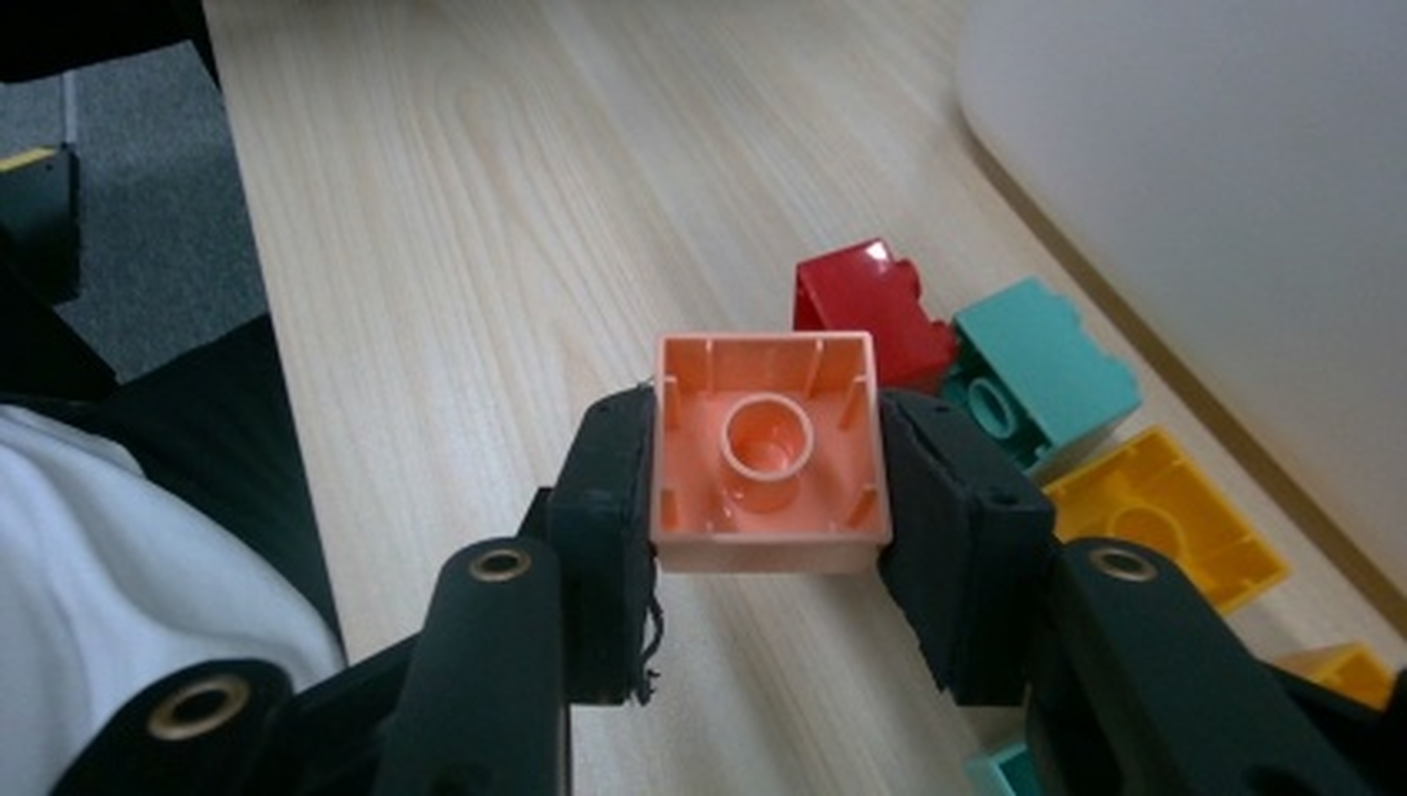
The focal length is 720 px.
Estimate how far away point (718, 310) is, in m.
0.179
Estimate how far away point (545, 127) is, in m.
0.213
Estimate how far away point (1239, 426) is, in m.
0.154
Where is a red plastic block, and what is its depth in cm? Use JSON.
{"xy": [857, 286], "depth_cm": 14.2}
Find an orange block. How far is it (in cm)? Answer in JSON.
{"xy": [768, 502], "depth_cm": 9.7}
